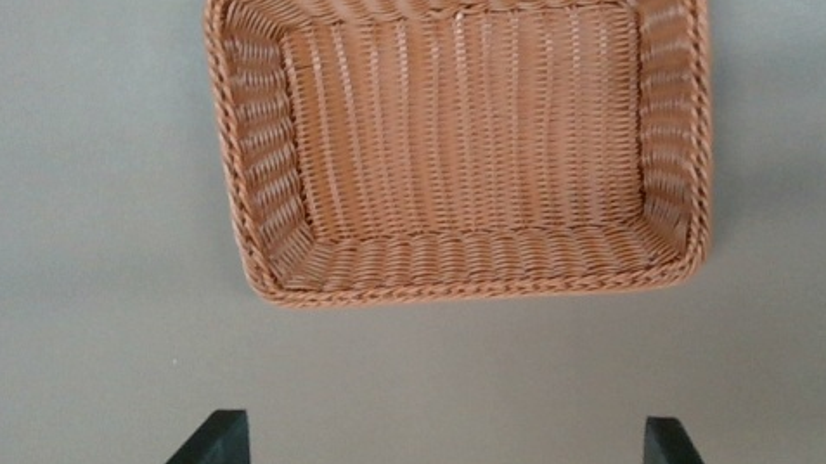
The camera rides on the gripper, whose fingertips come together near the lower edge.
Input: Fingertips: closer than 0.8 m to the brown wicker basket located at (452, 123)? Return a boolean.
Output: true
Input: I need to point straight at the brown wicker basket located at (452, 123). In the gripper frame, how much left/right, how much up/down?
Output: left by 0.020 m and up by 0.090 m
